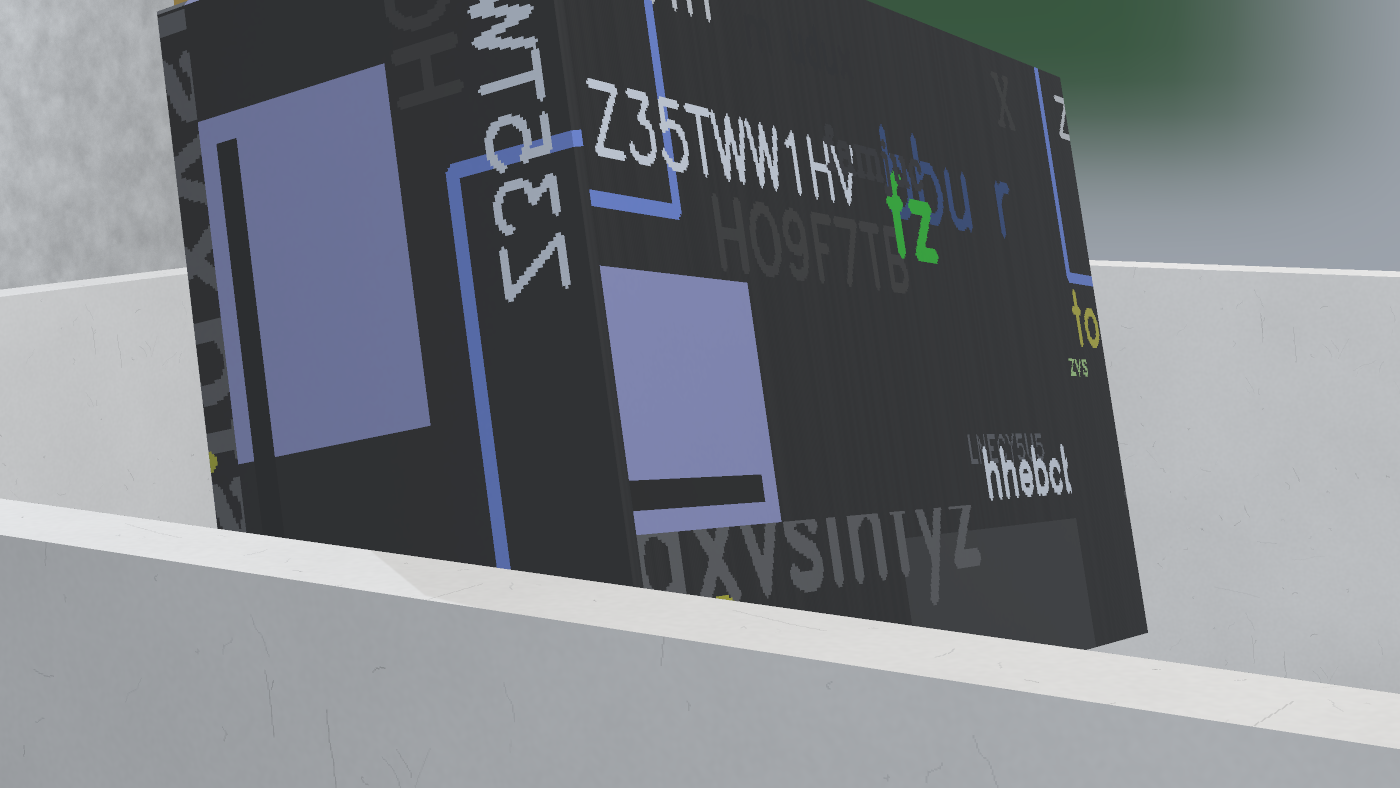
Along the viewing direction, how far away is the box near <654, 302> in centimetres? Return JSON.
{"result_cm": 24.2}
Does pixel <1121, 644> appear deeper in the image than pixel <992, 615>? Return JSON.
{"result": true}
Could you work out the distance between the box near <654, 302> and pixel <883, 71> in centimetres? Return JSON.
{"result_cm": 8.5}
